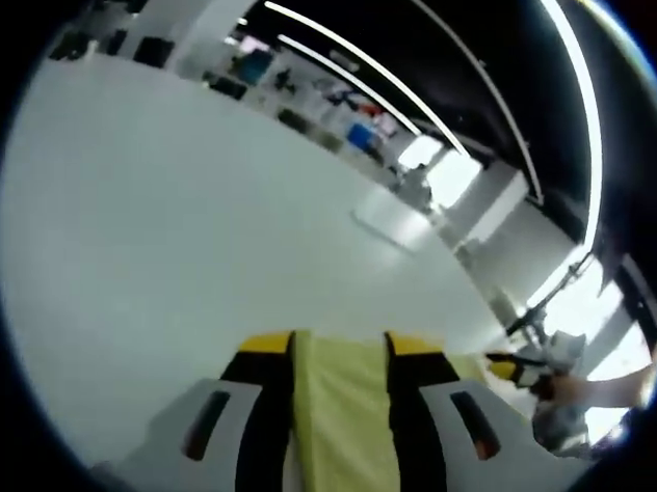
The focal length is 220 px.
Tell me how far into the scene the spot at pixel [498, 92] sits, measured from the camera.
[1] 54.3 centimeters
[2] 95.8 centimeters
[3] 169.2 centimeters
3
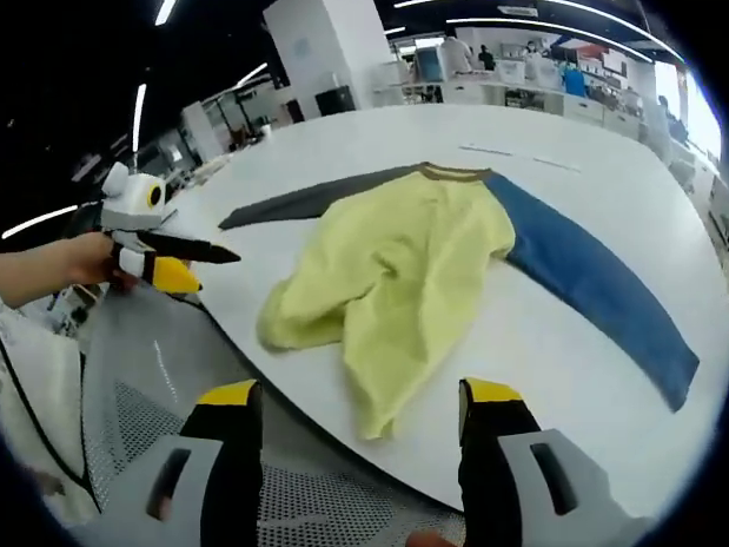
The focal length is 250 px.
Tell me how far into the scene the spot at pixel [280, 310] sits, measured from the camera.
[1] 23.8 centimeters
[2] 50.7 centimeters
1
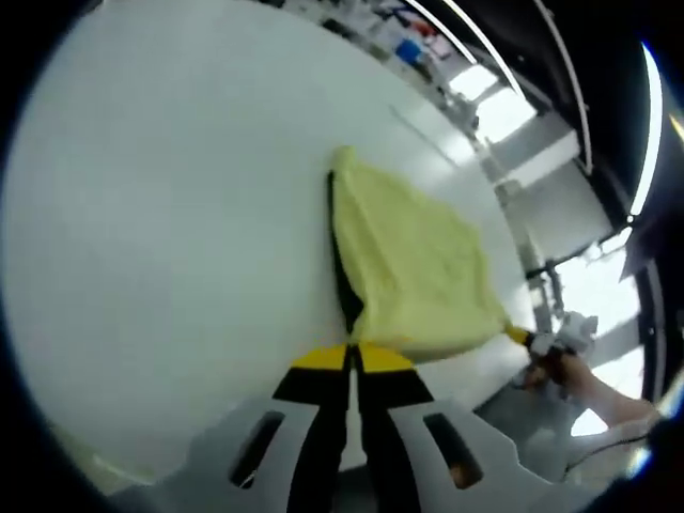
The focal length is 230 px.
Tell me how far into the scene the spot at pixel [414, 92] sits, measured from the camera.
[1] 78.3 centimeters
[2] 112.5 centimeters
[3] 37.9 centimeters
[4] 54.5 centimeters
1
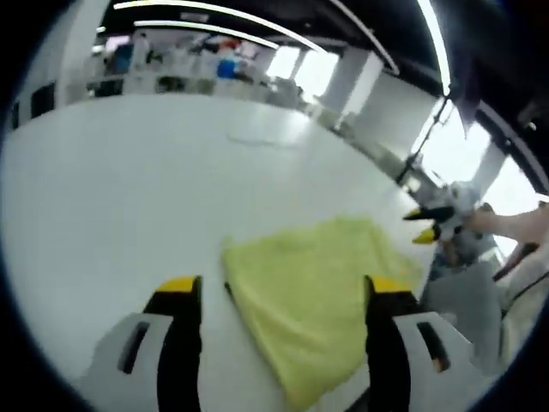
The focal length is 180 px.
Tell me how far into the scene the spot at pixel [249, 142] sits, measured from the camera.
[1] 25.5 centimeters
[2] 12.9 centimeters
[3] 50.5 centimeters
3
